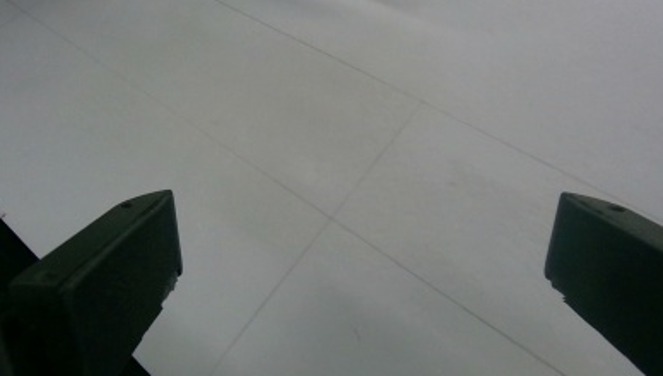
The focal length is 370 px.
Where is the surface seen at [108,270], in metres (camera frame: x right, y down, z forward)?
(-0.039, 0.014, 0.064)

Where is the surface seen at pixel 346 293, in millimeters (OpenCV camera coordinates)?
(7, 50, 179)

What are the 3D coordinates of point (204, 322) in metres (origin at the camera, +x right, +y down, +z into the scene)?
(-0.061, 0.064, 0.177)

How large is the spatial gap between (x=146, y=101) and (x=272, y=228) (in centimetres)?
12.6

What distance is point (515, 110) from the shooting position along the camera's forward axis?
0.22m

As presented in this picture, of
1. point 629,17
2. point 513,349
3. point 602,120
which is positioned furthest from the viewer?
point 629,17

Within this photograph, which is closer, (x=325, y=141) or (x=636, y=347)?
(x=636, y=347)

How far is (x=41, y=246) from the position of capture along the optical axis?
19.9cm

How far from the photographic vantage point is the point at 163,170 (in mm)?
215

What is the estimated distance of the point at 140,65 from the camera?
9.99 inches

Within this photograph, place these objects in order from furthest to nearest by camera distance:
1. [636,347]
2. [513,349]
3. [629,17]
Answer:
[629,17] → [513,349] → [636,347]

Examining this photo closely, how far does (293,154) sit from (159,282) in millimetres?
140

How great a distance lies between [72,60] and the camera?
26.0 centimetres

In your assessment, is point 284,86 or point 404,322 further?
point 284,86

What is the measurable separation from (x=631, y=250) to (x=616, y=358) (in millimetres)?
130

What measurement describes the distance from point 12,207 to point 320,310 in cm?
18.8

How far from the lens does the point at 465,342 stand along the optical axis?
16.6cm

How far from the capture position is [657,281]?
0.205 ft

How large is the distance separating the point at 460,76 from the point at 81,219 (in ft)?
0.78

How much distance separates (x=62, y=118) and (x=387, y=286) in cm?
22.9

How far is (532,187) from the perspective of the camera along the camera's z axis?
196 millimetres

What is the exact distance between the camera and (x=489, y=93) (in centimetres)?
22.5

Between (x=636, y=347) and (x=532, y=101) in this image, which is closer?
(x=636, y=347)
